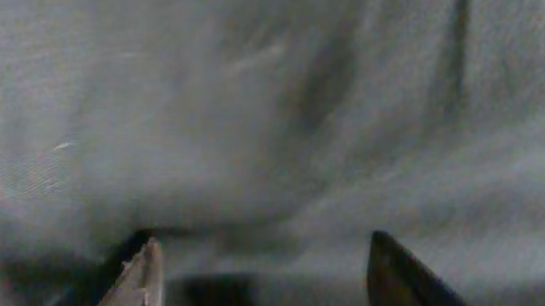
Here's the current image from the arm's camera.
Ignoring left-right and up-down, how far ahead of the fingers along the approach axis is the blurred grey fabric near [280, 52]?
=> 1.9 centimetres
